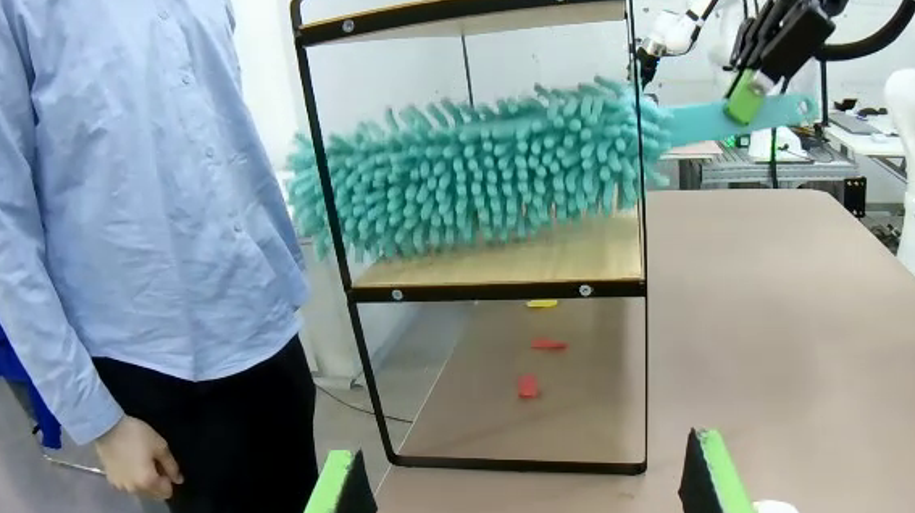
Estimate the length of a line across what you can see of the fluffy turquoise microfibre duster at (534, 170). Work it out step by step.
Real span ≈ 8.9 cm
Edge pixels: (523, 99), (543, 229)
Span in pixels = √((543 - 523)² + (229 - 99)²) = 132 px
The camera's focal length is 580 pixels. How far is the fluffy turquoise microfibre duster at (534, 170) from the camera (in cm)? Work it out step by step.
Depth = focal length × real span / span in pixels = 580 × 8.9 / 132 = 39.1 cm
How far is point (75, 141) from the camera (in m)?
0.443
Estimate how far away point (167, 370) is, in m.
0.555
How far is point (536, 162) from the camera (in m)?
0.373
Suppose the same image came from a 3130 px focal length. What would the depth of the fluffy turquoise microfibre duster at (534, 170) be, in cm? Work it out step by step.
Depth = focal length × real span / span in pixels = 3130 × 8.9 / 132 = 211.0 cm
